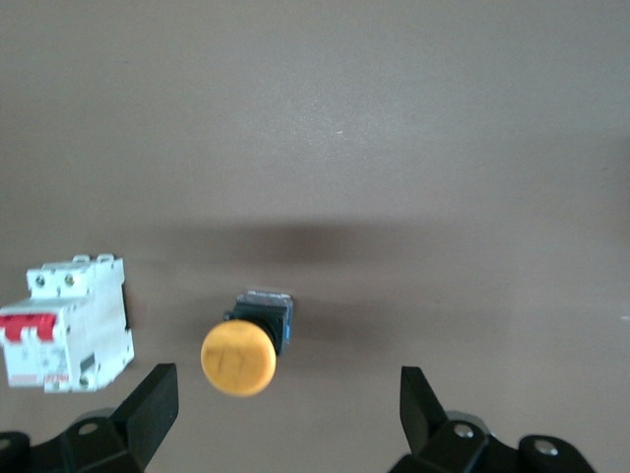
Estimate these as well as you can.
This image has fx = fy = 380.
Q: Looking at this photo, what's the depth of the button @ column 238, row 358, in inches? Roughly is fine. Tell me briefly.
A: Somewhere near 8 inches.
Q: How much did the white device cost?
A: The photo can't show what it cost, so I can't tell.
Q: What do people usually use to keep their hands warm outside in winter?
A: Gloves or mittens
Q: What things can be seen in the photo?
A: A white breaker-like device, a yellow-capped push button, two black gripper fingers
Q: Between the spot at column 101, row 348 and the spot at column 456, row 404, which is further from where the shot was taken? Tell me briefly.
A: the spot at column 456, row 404
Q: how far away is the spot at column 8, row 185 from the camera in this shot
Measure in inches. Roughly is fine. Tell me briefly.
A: 10 inches or so.
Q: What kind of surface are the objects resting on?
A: They are on a plain, smooth, greyish-beige surface.
